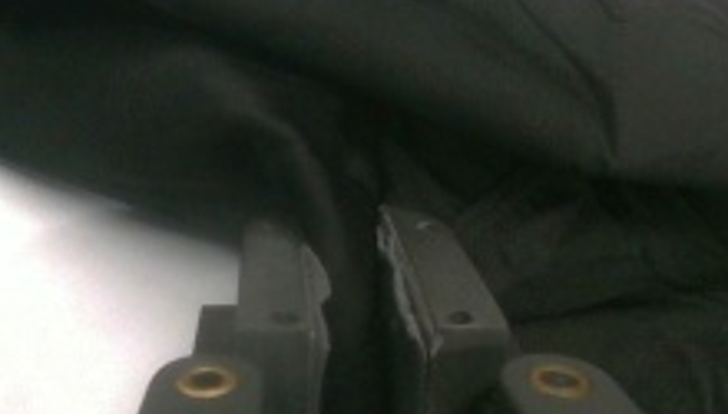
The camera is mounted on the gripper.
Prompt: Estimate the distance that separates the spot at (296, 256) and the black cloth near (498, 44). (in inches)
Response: 2.3 inches

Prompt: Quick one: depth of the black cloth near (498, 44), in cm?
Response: 12.6 centimeters

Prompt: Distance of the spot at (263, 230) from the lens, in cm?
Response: 9.7 centimeters

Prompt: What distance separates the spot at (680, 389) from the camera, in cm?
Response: 12.9 centimeters

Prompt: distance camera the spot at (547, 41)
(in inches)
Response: 5.1 inches

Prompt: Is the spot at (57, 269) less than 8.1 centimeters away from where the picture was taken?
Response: nope

